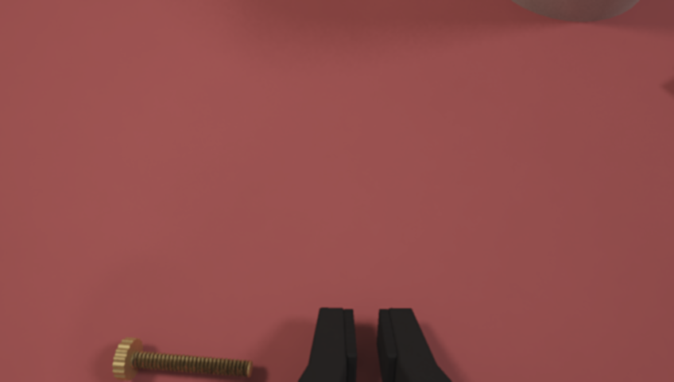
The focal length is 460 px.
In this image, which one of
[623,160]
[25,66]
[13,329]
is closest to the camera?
[13,329]

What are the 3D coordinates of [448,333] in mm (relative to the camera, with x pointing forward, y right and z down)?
(116, 28, 36)

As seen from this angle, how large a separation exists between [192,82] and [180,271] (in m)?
0.066

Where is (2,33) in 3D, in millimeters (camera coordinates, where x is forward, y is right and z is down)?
(167, -121, -57)

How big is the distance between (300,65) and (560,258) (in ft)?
0.331

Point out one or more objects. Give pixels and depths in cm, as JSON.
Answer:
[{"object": "bolt", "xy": [138, 360], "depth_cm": 10.8}]

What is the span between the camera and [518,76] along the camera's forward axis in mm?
155

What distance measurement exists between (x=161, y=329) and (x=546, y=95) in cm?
13.6

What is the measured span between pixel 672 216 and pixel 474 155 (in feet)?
0.188

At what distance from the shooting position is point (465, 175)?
138 millimetres

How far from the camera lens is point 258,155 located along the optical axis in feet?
0.465

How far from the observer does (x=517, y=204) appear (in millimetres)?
133

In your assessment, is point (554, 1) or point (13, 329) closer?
point (13, 329)

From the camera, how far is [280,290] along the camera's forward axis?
122 millimetres

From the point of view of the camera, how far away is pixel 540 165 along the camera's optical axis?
139mm

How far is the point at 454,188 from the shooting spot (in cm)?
13.6

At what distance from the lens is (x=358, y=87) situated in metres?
0.154
